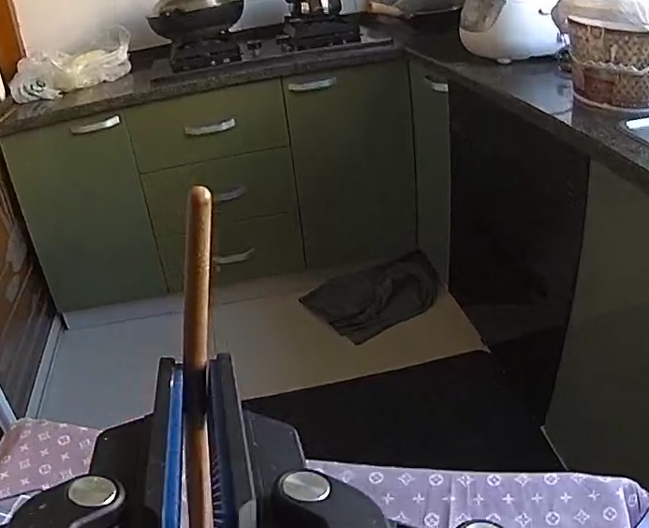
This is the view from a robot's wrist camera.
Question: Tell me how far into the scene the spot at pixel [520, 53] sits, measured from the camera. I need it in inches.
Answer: 52.4

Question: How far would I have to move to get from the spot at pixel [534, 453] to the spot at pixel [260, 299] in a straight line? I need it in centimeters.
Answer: 108.8

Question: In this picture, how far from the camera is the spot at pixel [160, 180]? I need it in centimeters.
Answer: 170.5

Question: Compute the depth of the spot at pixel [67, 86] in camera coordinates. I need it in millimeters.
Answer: 1675

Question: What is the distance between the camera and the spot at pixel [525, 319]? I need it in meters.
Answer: 1.329

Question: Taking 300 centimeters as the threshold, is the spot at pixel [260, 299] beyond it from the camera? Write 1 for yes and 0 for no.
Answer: 0

